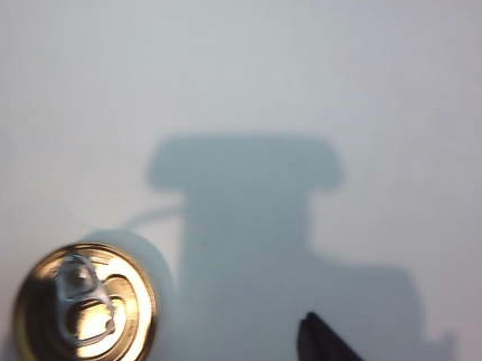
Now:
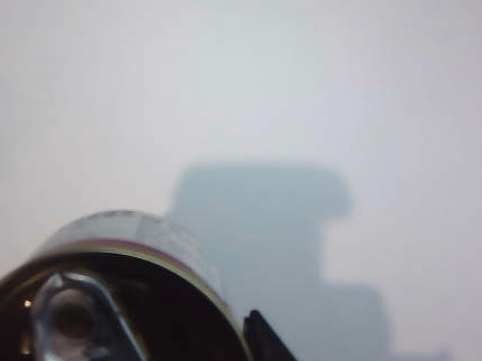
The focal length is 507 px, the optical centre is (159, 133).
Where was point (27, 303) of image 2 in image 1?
moved
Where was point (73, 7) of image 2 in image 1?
out of view
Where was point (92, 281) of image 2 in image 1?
moved
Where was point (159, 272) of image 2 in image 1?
moved
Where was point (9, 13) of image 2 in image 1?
out of view
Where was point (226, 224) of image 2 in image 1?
out of view
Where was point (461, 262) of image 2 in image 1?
[210, 9]
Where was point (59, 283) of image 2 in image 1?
moved
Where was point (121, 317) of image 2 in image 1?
moved
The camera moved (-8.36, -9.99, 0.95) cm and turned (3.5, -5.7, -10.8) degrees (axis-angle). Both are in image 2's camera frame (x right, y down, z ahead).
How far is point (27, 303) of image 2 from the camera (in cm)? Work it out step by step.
Match in image 1: it moved, so can't triangulate
Depth by eye ~ 8.2 cm
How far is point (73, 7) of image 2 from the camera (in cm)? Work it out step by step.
Match in image 1: out of view, so can't triangulate
Depth by eye ~ 30.4 cm
